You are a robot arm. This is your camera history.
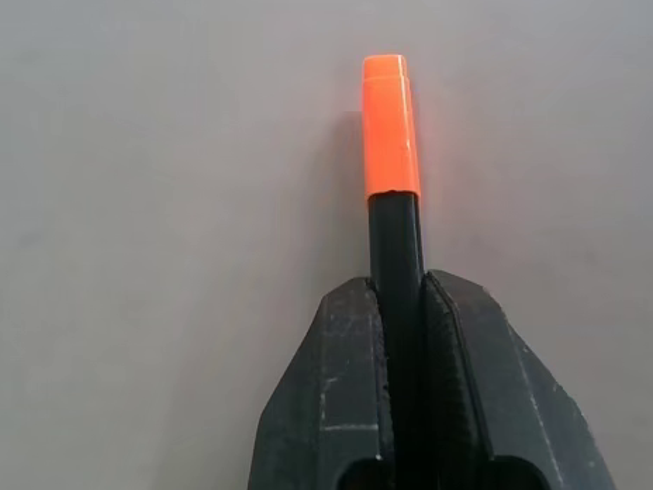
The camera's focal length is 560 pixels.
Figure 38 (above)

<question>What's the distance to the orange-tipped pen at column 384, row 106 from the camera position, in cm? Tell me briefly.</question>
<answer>I'd estimate 10.7 centimeters.</answer>
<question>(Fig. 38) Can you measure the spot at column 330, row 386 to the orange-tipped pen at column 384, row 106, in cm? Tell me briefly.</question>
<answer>Roughly 6.2 centimeters.</answer>
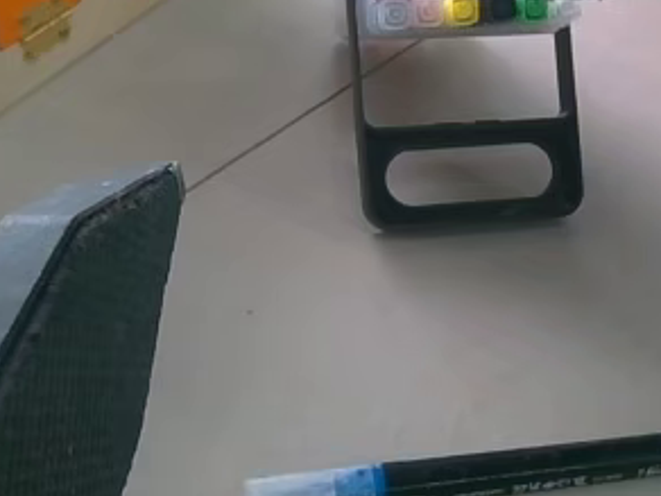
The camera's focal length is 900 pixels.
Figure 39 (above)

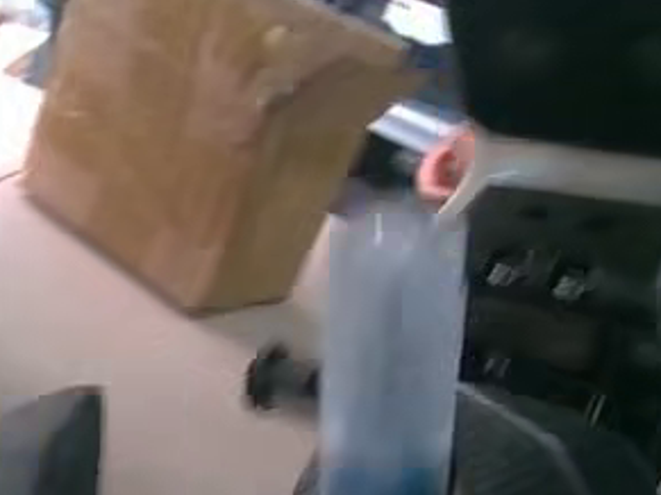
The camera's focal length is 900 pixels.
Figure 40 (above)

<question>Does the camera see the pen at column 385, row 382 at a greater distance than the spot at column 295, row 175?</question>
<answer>Nope.</answer>
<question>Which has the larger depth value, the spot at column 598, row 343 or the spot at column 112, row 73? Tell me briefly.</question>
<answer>The spot at column 112, row 73, by depth.</answer>
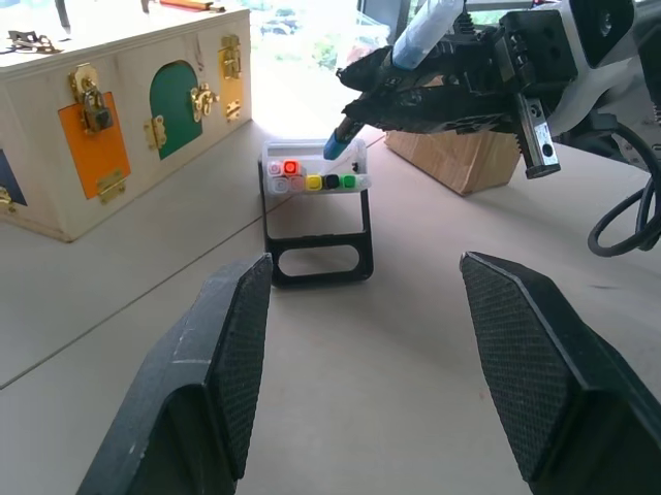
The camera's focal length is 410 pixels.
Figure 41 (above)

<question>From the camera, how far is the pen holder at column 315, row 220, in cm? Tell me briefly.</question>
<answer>Its depth is about 34.7 centimeters.</answer>
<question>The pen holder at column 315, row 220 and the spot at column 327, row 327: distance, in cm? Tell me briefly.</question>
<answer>Close to 11.8 centimeters.</answer>
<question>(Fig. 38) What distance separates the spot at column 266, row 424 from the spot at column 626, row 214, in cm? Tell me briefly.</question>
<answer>About 7.5 centimeters.</answer>
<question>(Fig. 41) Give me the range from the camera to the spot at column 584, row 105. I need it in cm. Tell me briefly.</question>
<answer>It's 21.6 centimeters away.</answer>
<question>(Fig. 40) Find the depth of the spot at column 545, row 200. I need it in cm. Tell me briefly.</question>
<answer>About 16.1 centimeters.</answer>
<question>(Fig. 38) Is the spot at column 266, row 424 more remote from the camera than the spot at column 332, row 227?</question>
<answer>Nope.</answer>
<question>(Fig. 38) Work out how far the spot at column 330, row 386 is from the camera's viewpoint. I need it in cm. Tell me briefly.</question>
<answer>The spot at column 330, row 386 sits about 6.4 centimeters away.</answer>
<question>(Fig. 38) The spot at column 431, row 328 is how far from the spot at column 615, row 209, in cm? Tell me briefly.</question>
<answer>It comes to 4.4 centimeters.</answer>
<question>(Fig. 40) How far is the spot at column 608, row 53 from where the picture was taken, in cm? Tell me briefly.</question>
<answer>12.8 centimeters or so.</answer>
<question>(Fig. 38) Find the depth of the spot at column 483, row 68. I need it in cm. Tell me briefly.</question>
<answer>Somewhere near 11.2 centimeters.</answer>
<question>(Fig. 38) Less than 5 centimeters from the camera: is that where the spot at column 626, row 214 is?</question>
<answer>Nope.</answer>
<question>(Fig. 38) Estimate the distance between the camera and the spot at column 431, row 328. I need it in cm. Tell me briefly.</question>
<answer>Roughly 8.5 centimeters from the viewpoint.</answer>
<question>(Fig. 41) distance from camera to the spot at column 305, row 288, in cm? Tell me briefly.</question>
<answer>Somewhere near 28.1 centimeters.</answer>
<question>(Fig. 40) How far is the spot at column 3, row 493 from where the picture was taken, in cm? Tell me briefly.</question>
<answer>Depth: 6.8 centimeters.</answer>
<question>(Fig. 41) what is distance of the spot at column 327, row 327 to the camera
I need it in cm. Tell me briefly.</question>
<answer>Estimated at 25.5 centimeters.</answer>
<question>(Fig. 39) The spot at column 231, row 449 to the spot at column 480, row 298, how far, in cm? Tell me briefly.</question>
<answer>It comes to 8.9 centimeters.</answer>
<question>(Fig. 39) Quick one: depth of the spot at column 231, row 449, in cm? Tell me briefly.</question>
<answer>About 22.9 centimeters from the camera.</answer>
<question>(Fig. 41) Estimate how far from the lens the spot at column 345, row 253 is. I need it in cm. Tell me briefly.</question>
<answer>Close to 30.9 centimeters.</answer>
